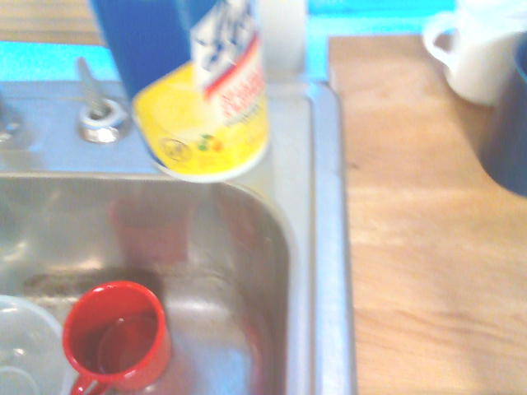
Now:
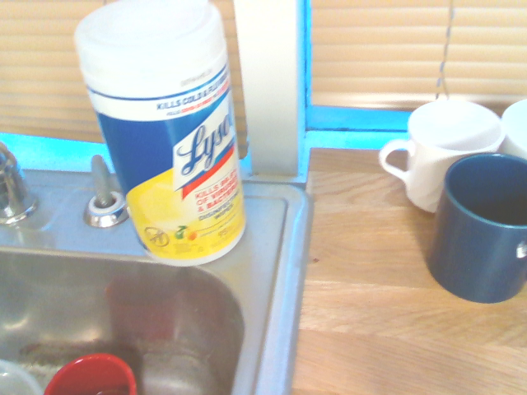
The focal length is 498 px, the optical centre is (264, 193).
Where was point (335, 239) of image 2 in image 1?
[374, 140]
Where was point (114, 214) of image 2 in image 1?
[114, 126]
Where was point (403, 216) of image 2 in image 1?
[446, 110]
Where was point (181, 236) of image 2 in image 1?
[205, 147]
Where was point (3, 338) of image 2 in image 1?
[1, 273]
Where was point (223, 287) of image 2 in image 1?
[255, 204]
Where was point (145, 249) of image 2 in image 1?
[160, 165]
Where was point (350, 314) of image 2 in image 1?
[402, 224]
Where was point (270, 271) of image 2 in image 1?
[307, 183]
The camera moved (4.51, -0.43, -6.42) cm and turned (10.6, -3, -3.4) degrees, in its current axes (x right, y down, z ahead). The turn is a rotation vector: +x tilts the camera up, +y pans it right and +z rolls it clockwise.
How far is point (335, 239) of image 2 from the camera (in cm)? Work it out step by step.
Same point in image 1: (374, 140)
Lens distortion: small
With the camera's turn undone = (374, 140) rotated by (-10.6, 3, 3.4) degrees = (402, 240)
Shift in x = 402 - 335 = 67 px
Pixels from centre = 402 - 264 = 138 px
Depth = (focal length · move right - pixels from centre · move ahead) / shift = (498 · 4.51 - 138 · (-6.42)) / 67 = (2245.98 - (-885.96)) / 67 = 3131.94 / 67 = 46.7 cm
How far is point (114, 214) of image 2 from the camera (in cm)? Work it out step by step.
Same point in image 1: (114, 126)
Lens distortion: small
With the camera's turn undone = (114, 126) rotated by (-10.6, 3, 3.4) degrees = (145, 211)
Shift in x = 145 - 114 = 31 px
Pixels from centre = 145 - 264 = -119 px
Depth = (focal length · move right - pixels from centre · move ahead) / shift = (498 · 4.51 - (-119) · (-6.42)) / 31 = (2245.98 - 763.98) / 31 = 1482 / 31 = 47.8 cm
